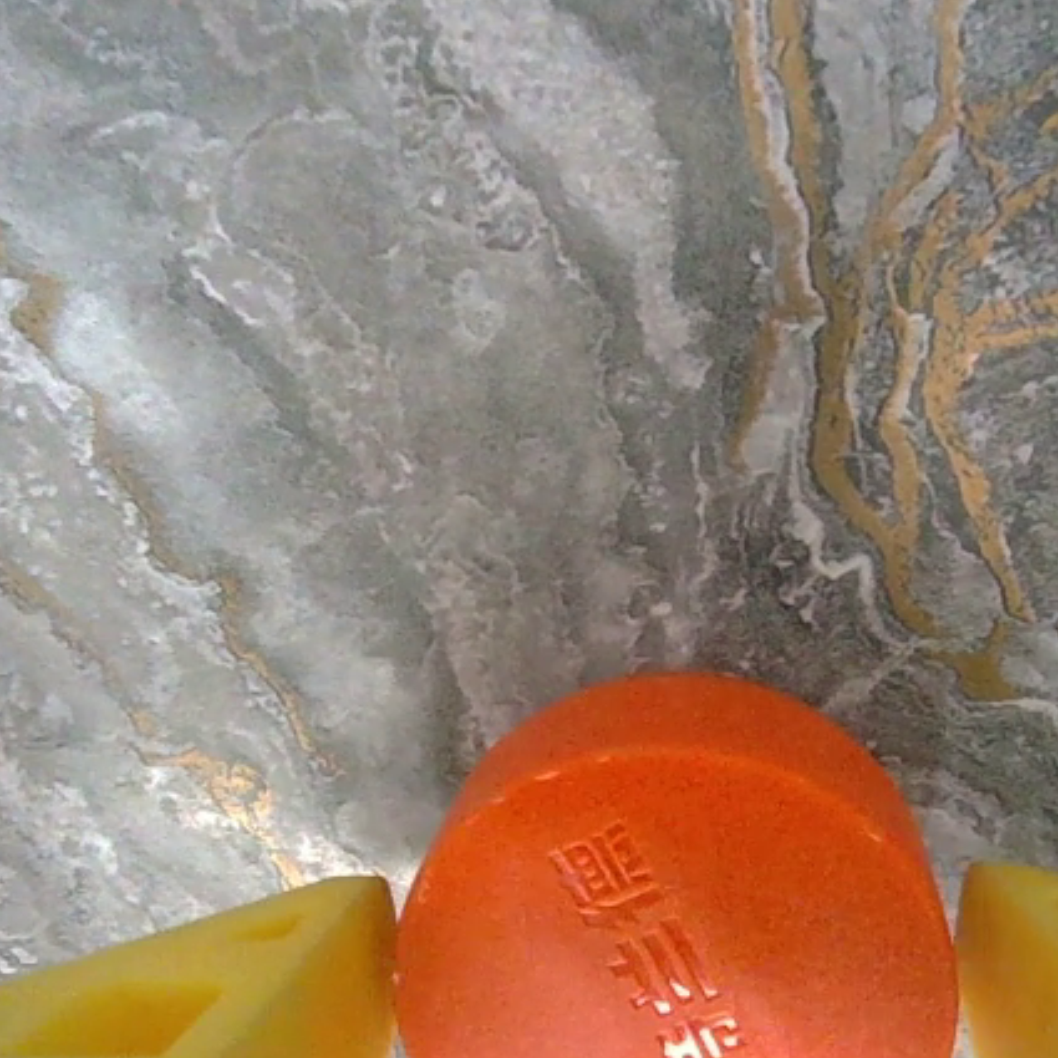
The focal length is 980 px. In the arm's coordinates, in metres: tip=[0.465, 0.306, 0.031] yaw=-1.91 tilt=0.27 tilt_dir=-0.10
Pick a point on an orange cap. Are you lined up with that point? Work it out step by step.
Orange cap: at (678, 884)
Going straight down, the gripper lands at: (679, 916)
Offset right in the picture ≈ 0.000 m
Offset up in the picture ≈ 0.009 m
Picture right, in the arm's axes = (cos(yaw), sin(yaw)) = (cos(-1.91), sin(-1.91)) = (-0.333, -0.943)
Picture up, in the arm's axes = (-sin(yaw), cos(yaw)) = (0.943, -0.333)
Move = offset right · picture right + offset up · picture up = 0.000 · (-0.333, -0.943) + 0.009 · (0.943, -0.333) = (0.008, -0.003) m
Goal = tip + move = (0.465, 0.306) + (0.008, -0.003) = (0.473, 0.303) m
Distance to move = √(0.008² + (-0.003)²) = 0.009 m
Lined up (within 0.02 m)? 0.009 < 0.02, so yes
